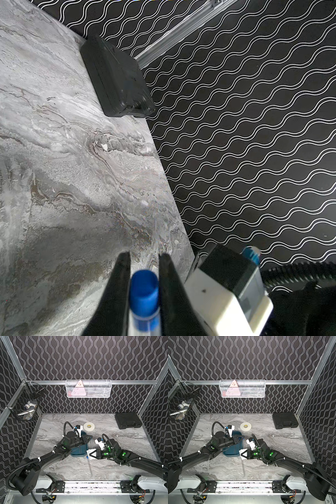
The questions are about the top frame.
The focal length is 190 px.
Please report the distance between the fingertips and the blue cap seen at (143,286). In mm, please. 24
